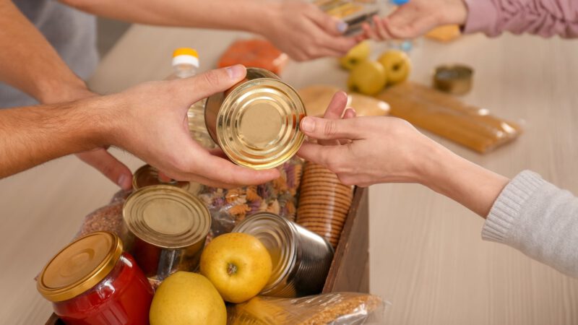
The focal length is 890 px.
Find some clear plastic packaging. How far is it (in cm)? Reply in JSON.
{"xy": [449, 117], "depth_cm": 126.3}
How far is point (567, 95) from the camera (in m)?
1.333
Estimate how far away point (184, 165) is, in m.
0.884
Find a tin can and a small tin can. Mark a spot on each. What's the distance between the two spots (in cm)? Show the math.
Tin can: pixel (290, 255), depth: about 87.4 cm
Small tin can: pixel (256, 120), depth: about 86.1 cm
Offset across the image: about 13.6 cm
Depth offset = 87.4 - 86.1 = 1.3 cm
Straight-line distance = sqrt(offset across the image^2 + depth offset^2) = sqrt(13.6^2 + 1.3^2) = 13.7 cm
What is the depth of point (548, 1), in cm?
126.1
